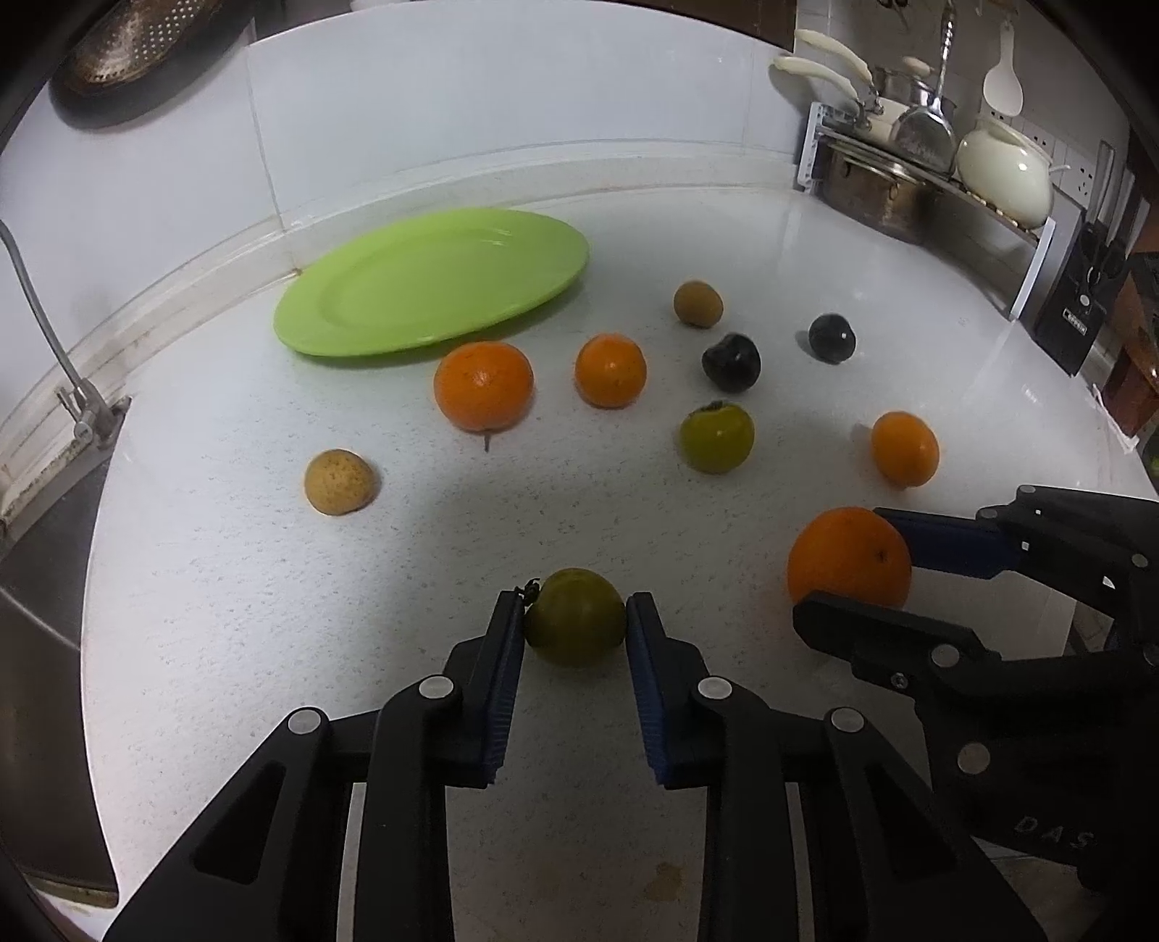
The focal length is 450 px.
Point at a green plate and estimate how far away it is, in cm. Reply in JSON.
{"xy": [428, 279], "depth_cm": 26.9}
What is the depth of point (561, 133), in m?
0.353
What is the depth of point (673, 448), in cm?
17.8
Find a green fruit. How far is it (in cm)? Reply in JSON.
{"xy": [577, 619], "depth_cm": 10.6}
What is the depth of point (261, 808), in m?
0.044
